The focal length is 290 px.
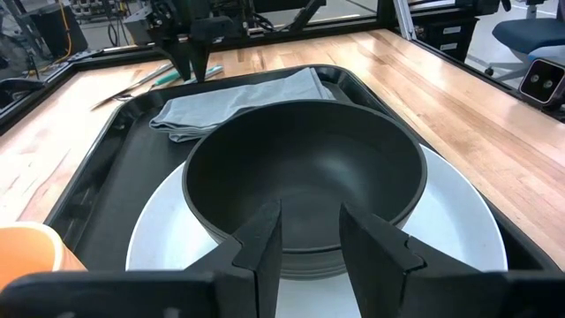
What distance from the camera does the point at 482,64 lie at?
210.7cm

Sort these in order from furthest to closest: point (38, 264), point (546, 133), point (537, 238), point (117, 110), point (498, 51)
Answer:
point (498, 51)
point (117, 110)
point (546, 133)
point (537, 238)
point (38, 264)

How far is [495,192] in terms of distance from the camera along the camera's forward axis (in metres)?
0.251

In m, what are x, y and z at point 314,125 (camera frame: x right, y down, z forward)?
(0.024, -0.030, 0.243)

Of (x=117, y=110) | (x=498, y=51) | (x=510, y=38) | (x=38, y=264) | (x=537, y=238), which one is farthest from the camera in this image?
(x=498, y=51)

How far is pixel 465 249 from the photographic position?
193mm

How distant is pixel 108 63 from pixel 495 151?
29.03 inches

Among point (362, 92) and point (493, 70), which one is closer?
point (362, 92)

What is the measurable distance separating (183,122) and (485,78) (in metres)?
0.433

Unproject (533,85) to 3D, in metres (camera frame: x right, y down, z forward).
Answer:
(0.298, -0.092, 0.339)

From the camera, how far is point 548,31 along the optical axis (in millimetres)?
1543

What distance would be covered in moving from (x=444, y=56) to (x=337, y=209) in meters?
0.427

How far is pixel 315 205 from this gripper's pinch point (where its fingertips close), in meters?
0.126

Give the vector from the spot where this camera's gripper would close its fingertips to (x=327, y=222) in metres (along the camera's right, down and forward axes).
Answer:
(0.023, 0.028, 0.113)

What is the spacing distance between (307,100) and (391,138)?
7.6 centimetres

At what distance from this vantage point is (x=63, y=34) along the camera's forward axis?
10.825 feet

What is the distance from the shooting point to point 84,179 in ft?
0.974

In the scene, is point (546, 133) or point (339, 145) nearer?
point (339, 145)

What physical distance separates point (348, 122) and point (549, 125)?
26.4 cm

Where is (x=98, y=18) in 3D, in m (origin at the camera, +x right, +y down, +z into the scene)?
(-2.375, -1.829, 3.600)

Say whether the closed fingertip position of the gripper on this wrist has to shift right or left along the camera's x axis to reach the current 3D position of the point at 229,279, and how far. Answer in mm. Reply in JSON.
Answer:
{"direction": "left", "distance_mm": 18}

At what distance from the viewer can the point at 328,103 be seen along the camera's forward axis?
0.752 ft

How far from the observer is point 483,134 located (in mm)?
316

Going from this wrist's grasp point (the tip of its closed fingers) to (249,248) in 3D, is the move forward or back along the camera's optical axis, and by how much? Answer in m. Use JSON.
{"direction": "back", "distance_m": 0.042}

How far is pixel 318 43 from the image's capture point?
0.626 metres

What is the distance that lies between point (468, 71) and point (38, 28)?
4.365 metres

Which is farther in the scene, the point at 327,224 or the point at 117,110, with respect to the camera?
the point at 117,110
